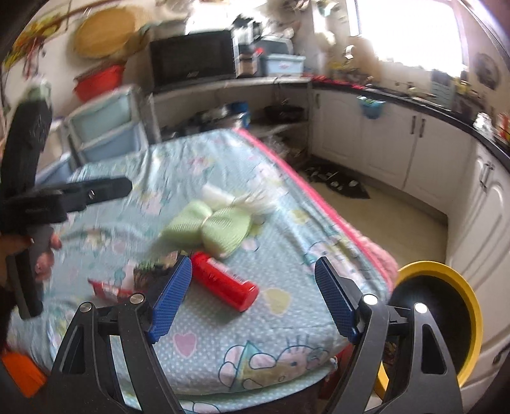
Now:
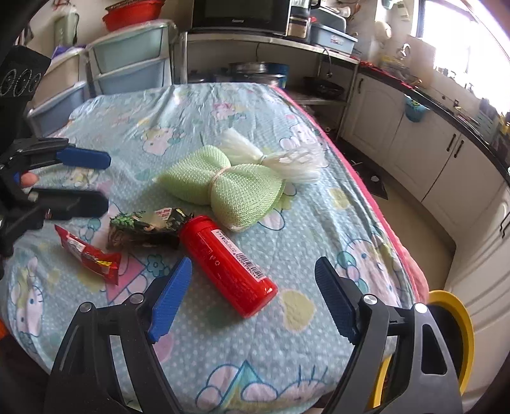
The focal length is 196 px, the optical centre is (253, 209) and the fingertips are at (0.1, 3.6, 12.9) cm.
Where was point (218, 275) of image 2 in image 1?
[217, 288]
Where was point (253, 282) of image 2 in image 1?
[239, 286]
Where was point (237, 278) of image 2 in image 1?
[229, 285]
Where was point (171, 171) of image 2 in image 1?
[170, 226]
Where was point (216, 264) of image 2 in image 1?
[214, 280]
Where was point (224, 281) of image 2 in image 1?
[221, 290]
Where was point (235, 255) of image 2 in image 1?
[225, 272]
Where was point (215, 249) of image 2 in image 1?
[211, 271]
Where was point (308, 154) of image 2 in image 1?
[264, 191]
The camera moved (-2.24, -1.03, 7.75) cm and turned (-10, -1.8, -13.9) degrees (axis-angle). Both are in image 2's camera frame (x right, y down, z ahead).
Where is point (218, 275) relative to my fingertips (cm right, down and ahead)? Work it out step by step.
Same point in image 1: (217, 288)
Lens distortion: too large to triangulate
Depth: about 13.4 cm
Right of the camera: about -2.5 cm
Down from the camera: about 4.8 cm
From the fingertips = (right, down, depth) - fingertips = (-2.5, 4.8, 13.4) - (0.1, 3.6, 12.9) = (-2.6, 1.2, 0.5) cm
Between the fingers? maybe
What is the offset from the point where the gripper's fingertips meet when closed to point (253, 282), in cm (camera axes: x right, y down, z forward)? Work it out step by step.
Same point in image 1: (239, 286)
Lens distortion: small
With the camera's turn undone = (239, 286) rotated by (10, 1.8, 13.9) degrees = (233, 244)
Shift in y = 244 - 282 = -38 px
Pixels from centre = 244 - 209 = 35 px
Depth = (focal length * move down - pixels from centre * move ahead) / shift = (196 * (-1.03) - 35 * 7.75) / (-38) = (-201.88 - 271.25) / (-38) = -473.13 / (-38) = 12.5 cm
Right of the camera: about 0.0 cm
Down from the camera: about 4.9 cm
From the fingertips = (right, down, depth) - fingertips = (0.0, 4.9, 12.5) - (0.1, 3.6, 12.9) = (-0.1, 1.3, -0.4) cm
Between the fingers? maybe
